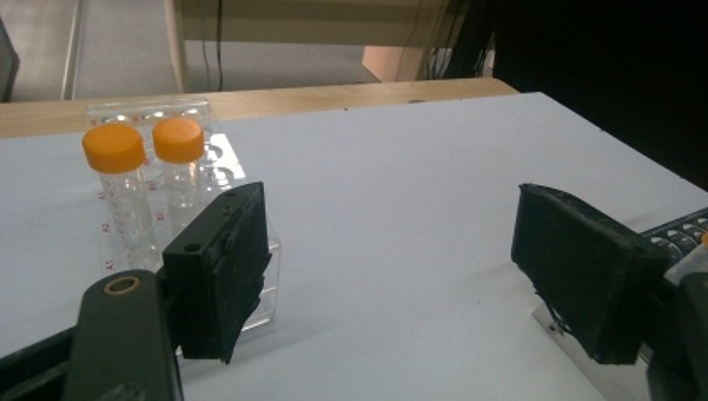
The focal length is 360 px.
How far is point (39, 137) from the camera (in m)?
0.315
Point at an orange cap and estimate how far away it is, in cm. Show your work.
Position in the image: (111, 142)
Edge pixels: (106, 124), (120, 172)
Size in the image = sqrt((120 - 106)^2 + (172 - 124)^2) = 50 px
Physical size ≈ 2.1 cm
Distance = focal length * physical size / size in the image = 360 * 2.1 / 50 = 15.1 cm
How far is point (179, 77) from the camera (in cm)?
156.5
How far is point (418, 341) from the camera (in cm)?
23.9
